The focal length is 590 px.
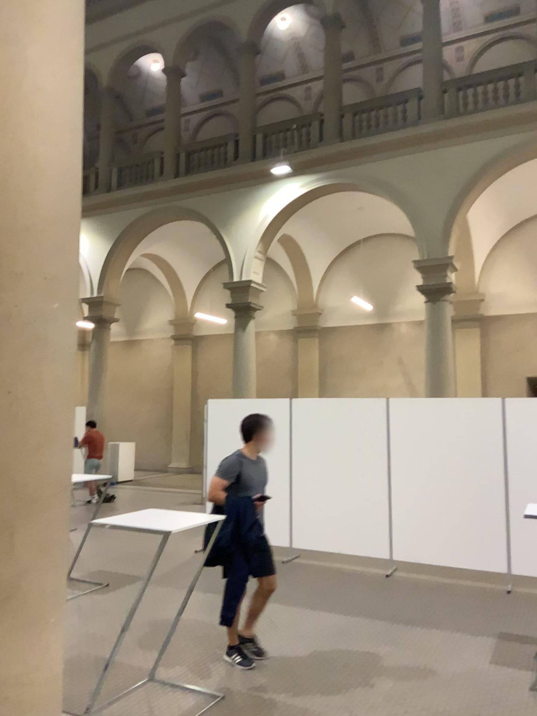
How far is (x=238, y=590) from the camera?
13.2 feet

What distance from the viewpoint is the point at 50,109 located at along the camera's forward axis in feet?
8.54

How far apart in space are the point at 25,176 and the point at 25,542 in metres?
1.52

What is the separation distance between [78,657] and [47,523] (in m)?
2.22

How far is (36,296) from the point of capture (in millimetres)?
2488

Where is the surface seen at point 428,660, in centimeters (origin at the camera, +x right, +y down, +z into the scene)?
(111, 215, 411)

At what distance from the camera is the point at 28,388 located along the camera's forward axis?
2436 mm

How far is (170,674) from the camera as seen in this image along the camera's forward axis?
388cm

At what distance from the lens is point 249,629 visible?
13.6 feet

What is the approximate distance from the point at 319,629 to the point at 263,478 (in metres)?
1.38

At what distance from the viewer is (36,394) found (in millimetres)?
2457

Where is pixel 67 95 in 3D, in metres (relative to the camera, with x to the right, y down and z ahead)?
(-0.90, -1.14, 2.65)

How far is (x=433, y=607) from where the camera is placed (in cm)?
498

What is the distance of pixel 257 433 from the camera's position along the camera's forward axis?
13.8ft

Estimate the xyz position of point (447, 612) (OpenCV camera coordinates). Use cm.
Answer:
(148, 215, 487)
